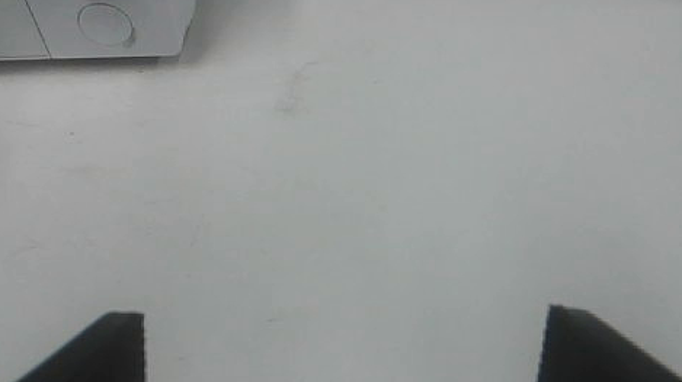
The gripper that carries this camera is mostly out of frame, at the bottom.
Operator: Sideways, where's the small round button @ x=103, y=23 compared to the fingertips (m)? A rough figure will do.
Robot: 0.15 m left, approximately.
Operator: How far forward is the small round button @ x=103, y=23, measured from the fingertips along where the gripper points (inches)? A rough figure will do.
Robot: That'd be 16 in.
